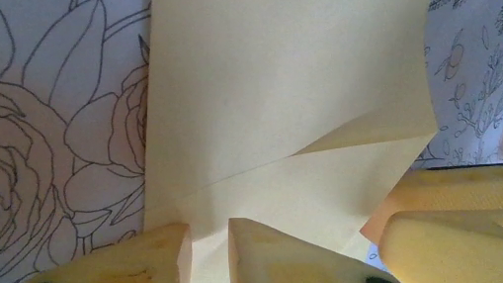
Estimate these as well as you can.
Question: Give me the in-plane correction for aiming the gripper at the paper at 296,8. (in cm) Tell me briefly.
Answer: 2.1 cm right and 5.1 cm up.

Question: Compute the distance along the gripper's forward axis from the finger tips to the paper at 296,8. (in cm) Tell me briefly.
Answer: I'd say 2.1 cm.

